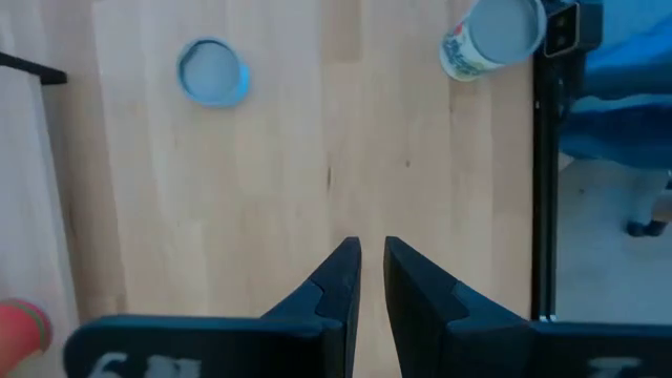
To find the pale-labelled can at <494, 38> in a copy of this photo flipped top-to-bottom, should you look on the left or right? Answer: Right
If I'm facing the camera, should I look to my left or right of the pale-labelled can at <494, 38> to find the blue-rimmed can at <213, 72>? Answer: Right
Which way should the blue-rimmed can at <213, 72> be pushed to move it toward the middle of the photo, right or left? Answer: Right
